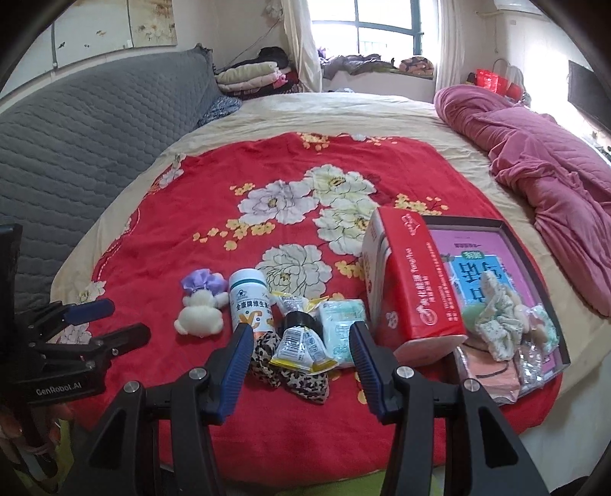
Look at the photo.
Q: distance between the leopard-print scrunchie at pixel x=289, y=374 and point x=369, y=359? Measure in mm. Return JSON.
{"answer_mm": 146}
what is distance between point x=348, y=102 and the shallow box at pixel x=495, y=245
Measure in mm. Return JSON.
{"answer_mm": 1236}
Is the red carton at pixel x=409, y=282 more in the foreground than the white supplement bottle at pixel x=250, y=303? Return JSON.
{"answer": true}
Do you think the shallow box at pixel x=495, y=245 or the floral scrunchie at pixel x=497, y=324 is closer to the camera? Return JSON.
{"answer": "floral scrunchie"}
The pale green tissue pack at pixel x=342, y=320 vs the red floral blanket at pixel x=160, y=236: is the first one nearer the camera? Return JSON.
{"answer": true}
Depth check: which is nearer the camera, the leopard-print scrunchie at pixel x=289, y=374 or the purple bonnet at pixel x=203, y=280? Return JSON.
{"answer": "leopard-print scrunchie"}
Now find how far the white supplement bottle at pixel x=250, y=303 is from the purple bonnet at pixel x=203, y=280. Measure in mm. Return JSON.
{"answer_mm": 85}
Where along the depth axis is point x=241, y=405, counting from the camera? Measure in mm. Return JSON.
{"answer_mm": 210}
